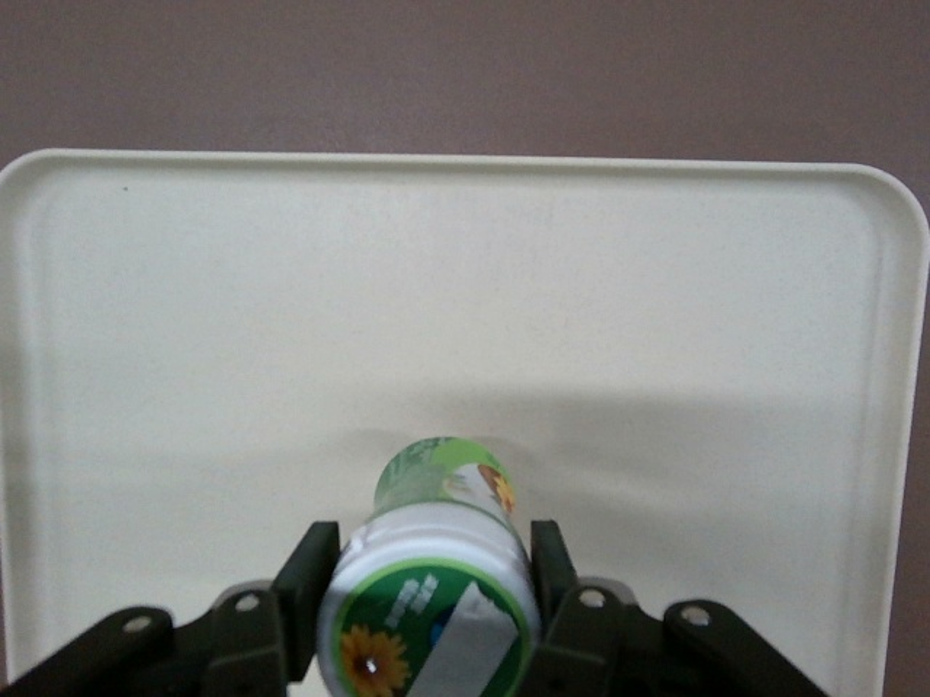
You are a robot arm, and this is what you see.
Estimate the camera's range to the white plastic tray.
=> 9.4 in
